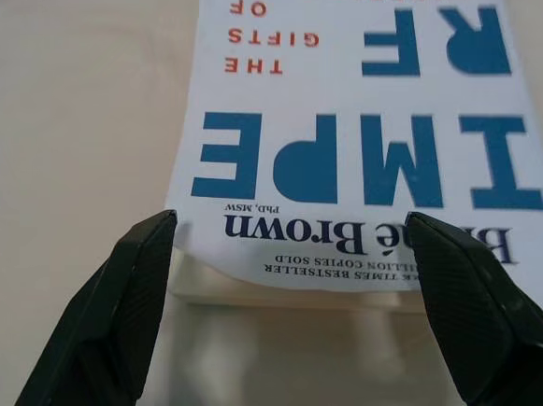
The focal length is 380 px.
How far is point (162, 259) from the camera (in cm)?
9.7
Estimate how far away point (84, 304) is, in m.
0.070
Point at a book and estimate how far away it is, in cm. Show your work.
Pixel: (351, 134)
Edge pixels: (182, 136), (537, 136)
Apparent size = 537 - 182 = 355 px
True size ~ 13.4 cm
Distance = focal length * true size / apparent size = 380 * 13.4 / 355 = 14.3 cm
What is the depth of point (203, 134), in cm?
15.4
